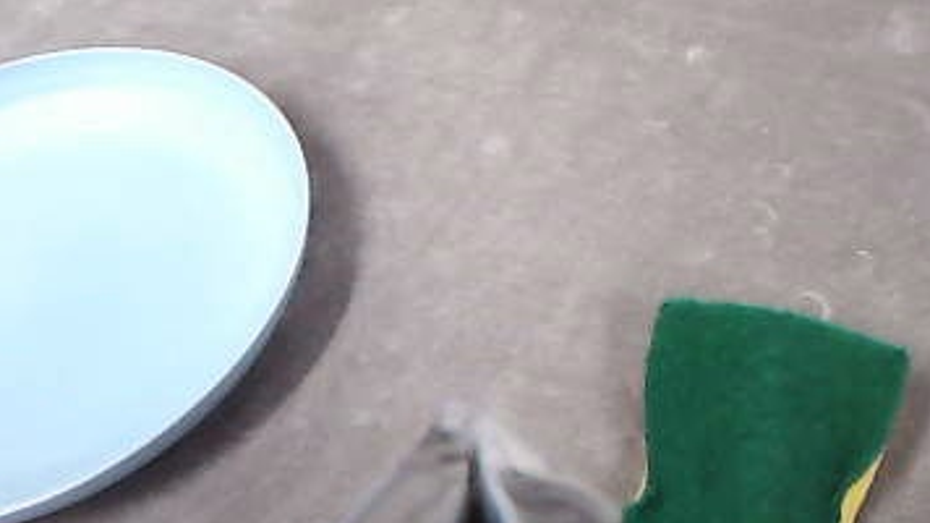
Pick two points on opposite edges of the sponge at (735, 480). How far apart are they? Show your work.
Physical span ≈ 5.5 cm
Opposite edges: (649, 466), (863, 501)
Span in the image = √((863 - 649)² + (501 - 466)²) = 217 px
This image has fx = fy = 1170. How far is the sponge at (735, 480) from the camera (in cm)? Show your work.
Distance = focal length · physical span / span in the image = 1170 · 5.5 / 217 = 29.7 cm
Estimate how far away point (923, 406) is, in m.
0.334
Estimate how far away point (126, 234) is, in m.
0.416
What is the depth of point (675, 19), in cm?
45.8
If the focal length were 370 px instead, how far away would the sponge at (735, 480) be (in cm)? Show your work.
Distance = focal length · physical span / span in the image = 370 · 5.5 / 217 = 9.4 cm
